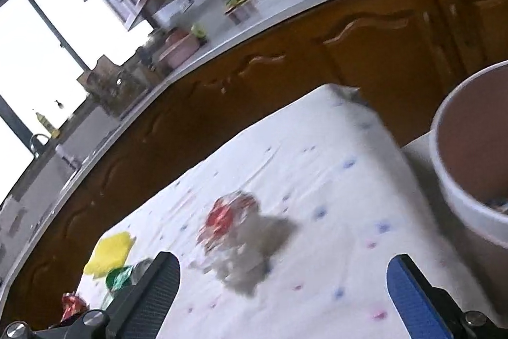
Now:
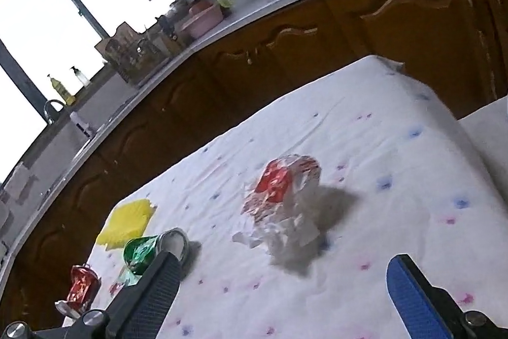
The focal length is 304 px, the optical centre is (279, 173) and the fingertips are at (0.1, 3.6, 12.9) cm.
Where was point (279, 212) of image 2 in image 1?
[225, 242]
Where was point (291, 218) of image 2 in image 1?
[236, 248]
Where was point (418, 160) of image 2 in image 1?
[350, 189]
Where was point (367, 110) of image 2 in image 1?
[312, 143]
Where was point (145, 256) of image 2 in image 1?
[123, 283]
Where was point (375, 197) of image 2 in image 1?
[311, 225]
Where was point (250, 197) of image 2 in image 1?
[202, 230]
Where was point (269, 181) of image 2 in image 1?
[216, 217]
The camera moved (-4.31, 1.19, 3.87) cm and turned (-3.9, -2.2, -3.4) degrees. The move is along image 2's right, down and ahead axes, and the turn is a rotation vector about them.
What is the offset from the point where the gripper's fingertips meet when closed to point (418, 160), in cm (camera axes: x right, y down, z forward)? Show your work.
Match in image 1: (350, 189)
Lens distortion: too large to triangulate
Estimated depth ~ 24.9 cm
Right of the camera ~ 12.3 cm
Down from the camera ~ -1.2 cm
Offset = (right, down, depth) - fingertips = (12.3, -1.2, 24.9) - (0.1, 3.6, 12.9) = (12.2, -4.8, 12.0) cm
Between the fingers? no
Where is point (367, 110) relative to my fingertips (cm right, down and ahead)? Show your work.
Match in image 1: (312, 143)
Lens distortion: too large to triangulate
Estimated depth ~ 33.9 cm
Right of the camera ~ 10.3 cm
Down from the camera ~ -7.3 cm
Offset = (right, down, depth) - fingertips = (10.3, -7.3, 33.9) - (0.1, 3.6, 12.9) = (10.2, -10.9, 21.0) cm
Between the fingers? no
